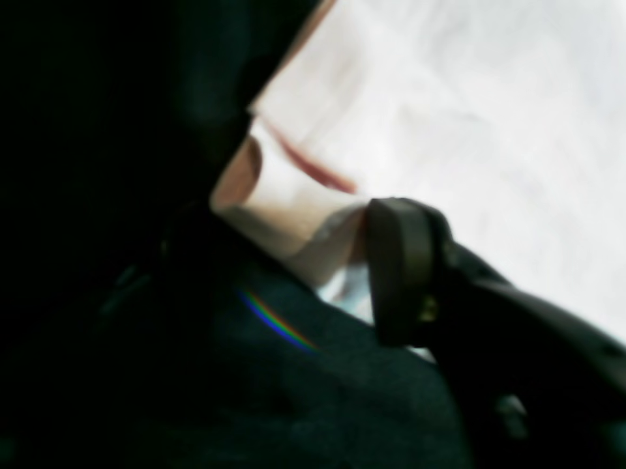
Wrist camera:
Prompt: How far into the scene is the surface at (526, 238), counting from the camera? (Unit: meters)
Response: approx. 0.161 m

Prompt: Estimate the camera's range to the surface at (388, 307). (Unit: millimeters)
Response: approx. 90 mm

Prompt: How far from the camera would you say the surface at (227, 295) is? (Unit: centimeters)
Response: approx. 10.9 cm

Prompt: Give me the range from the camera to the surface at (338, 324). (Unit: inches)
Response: approx. 4.7 in

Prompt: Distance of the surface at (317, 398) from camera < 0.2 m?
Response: yes

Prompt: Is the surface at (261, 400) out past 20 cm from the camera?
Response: no

